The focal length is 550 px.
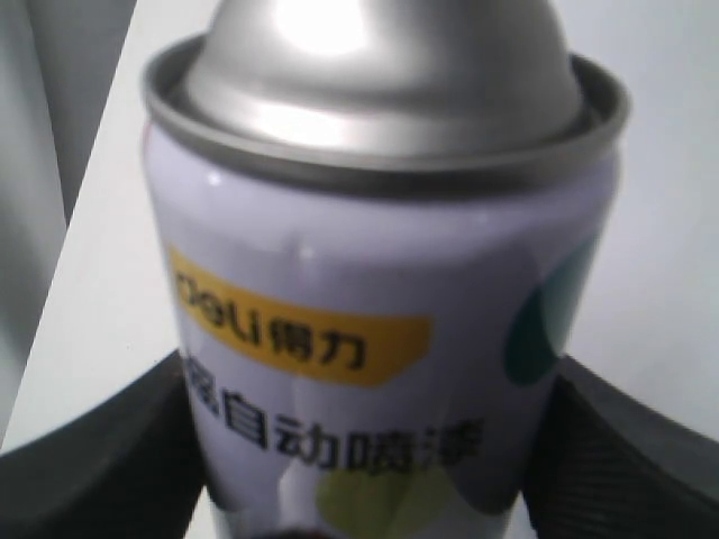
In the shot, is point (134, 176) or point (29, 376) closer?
point (134, 176)

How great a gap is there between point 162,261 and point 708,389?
301 millimetres

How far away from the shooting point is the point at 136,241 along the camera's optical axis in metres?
0.379

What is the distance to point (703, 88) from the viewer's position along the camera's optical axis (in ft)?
0.534

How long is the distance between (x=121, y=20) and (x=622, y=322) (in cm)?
67.3

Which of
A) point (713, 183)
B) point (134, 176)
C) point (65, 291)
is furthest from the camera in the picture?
point (65, 291)

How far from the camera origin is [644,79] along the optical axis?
17.3cm

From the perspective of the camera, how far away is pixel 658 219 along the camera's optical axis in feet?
0.552

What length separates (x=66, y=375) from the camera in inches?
17.12

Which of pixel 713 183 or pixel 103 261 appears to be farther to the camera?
pixel 103 261

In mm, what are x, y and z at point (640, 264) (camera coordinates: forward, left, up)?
(171, -87, -6)

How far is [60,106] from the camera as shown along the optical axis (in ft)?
2.139

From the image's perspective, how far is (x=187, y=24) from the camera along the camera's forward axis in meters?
0.354

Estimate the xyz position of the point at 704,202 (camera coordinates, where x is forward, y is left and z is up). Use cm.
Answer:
(16.1, -10.0, 1.2)

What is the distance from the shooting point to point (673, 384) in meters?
0.163

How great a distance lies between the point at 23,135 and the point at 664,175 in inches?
26.32

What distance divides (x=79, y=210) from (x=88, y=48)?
30.4 cm

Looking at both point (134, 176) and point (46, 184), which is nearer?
point (134, 176)

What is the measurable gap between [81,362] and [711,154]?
1.379 feet

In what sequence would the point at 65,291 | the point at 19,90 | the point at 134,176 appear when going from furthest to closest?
the point at 19,90 → the point at 65,291 → the point at 134,176

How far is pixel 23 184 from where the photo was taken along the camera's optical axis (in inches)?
25.83

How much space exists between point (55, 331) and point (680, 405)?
1.467ft

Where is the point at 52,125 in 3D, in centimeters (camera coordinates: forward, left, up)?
(65.5, 35.8, 14.0)
